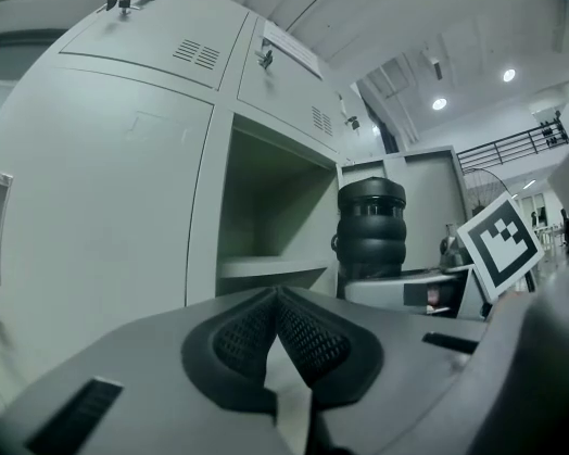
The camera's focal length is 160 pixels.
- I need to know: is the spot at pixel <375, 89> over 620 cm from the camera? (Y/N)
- N
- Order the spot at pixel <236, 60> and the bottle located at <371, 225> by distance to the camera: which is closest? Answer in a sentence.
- Of the spot at pixel <236, 60> and the bottle located at <371, 225>, the shallower in depth is the bottle located at <371, 225>.
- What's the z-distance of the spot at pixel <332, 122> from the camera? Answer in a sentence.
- The distance from the camera to the spot at pixel <332, 122> is 37.2 cm.
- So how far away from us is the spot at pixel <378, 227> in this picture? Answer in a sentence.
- Looking through the camera, the spot at pixel <378, 227> is about 15.8 cm away.
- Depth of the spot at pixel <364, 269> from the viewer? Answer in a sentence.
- Looking through the camera, the spot at pixel <364, 269> is about 16.0 cm away.
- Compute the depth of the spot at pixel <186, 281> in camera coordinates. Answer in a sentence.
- The z-distance from the camera to the spot at pixel <186, 281> is 14.7 cm.
